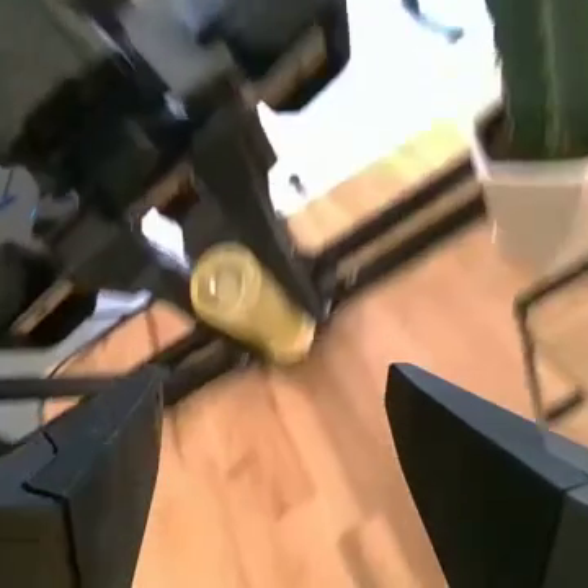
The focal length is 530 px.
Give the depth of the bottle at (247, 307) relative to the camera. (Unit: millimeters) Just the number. 197
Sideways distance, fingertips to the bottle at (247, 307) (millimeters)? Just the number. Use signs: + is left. 5
